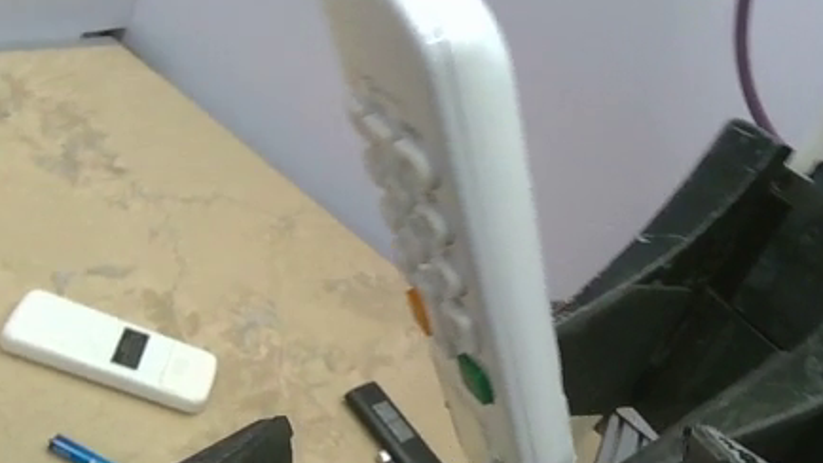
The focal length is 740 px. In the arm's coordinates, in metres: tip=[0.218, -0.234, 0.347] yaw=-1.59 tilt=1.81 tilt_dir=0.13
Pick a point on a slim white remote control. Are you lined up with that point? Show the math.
Slim white remote control: pixel (433, 111)
Going straight down, the gripper lands at: (483, 437)
Gap right in the image ≈ -0.041 m
Gap up in the image ≈ -0.006 m, ignoring height (the point only appears above the landing spot because of the viewpoint)
Image right, in the arm's axes = (cos(yaw), sin(yaw)) = (cos(-1.59), sin(-1.59)) = (-0.019, -1.000)
Image up, in the arm's axes = (-sin(yaw), cos(yaw)) = (1.000, -0.019)
Move = gap right × image right + gap up × image up = -0.041 × (-0.019, -1.000) + (-0.006) × (1.000, -0.019) = (-0.005, 0.041) m
Goal = tip + move = (0.218, -0.234) + (-0.005, 0.041) = (0.213, -0.193) m
Length of the move = √((-0.005)² + 0.041²) = 0.041 m
Lined up (within 0.02 m)? 0.041 ≥ 0.02, so no
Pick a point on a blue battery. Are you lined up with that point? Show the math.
Blue battery: pixel (63, 446)
Going straight down, the gripper lands at: (483, 437)
Gap right in the image ≈ -0.117 m
Gap up in the image ≈ 0.224 m
Image right, in the arm's axes = (cos(yaw), sin(yaw)) = (cos(-1.59), sin(-1.59)) = (-0.019, -1.000)
Image up, in the arm's axes = (-sin(yaw), cos(yaw)) = (1.000, -0.019)
Move = gap right × image right + gap up × image up = -0.117 × (-0.019, -1.000) + 0.224 × (1.000, -0.019) = (0.226, 0.113) m
Goal = tip + move = (0.218, -0.234) + (0.226, 0.113) = (0.444, -0.121) m
Length of the move = √(0.226² + 0.113²) = 0.253 m
Lined up (within 0.02 m)? 0.253 ≥ 0.02, so no
